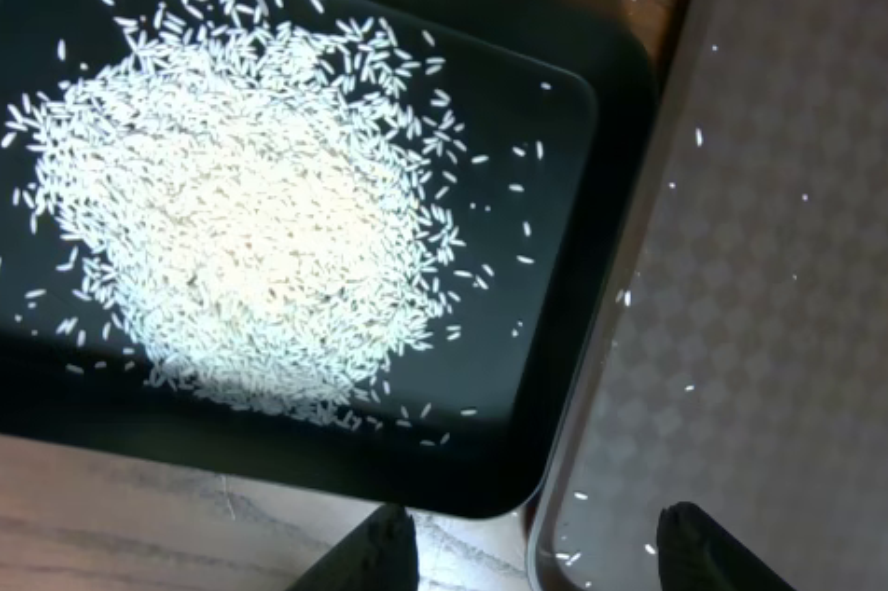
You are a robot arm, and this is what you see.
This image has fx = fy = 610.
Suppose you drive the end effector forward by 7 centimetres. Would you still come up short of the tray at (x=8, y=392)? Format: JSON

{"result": true}

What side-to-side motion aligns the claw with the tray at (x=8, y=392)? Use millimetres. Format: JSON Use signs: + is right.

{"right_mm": -190}

